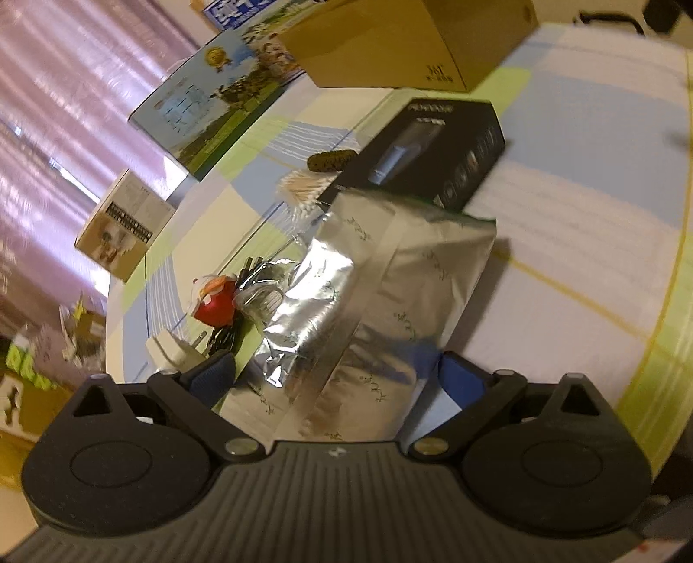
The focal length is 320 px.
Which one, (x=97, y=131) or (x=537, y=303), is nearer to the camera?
(x=537, y=303)

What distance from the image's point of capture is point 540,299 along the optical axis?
143 mm

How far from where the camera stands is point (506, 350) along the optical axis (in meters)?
0.141

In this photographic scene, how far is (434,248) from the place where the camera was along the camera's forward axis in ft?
0.441

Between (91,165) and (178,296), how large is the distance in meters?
1.259

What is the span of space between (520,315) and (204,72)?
2.132ft

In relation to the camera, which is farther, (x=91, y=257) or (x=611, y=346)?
(x=91, y=257)

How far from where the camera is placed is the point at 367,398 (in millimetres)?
127

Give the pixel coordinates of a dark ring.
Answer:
(331,160)

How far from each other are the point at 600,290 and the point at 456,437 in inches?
4.98

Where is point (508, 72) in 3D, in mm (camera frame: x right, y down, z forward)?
(182, -218, 260)

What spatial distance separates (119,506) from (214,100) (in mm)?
663

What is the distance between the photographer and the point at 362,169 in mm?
212

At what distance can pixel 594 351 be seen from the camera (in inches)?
4.44

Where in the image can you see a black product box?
[428,151]

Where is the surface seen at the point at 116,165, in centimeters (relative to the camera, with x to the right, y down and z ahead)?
(-100.2, -50.3, 115.0)

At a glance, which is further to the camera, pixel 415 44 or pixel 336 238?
pixel 415 44

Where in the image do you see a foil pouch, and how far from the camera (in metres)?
[381, 312], 0.130 metres

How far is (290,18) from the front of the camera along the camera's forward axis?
1.698ft

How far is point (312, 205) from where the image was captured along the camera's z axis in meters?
0.278

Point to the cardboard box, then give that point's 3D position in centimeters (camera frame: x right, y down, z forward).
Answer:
(390,39), at (5.5, -25.3, 27.4)
